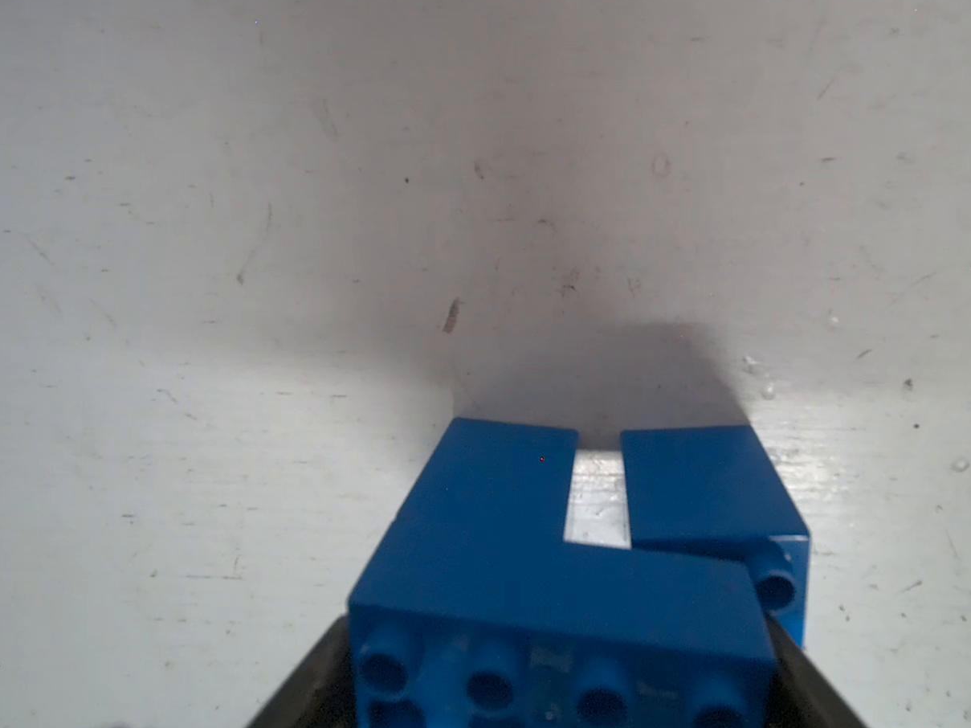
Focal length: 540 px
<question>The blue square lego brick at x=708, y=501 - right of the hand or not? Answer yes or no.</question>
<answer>Yes</answer>
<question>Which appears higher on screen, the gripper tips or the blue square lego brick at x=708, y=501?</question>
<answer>The blue square lego brick at x=708, y=501</answer>
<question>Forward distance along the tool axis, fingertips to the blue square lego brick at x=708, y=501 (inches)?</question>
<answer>0.7 inches</answer>
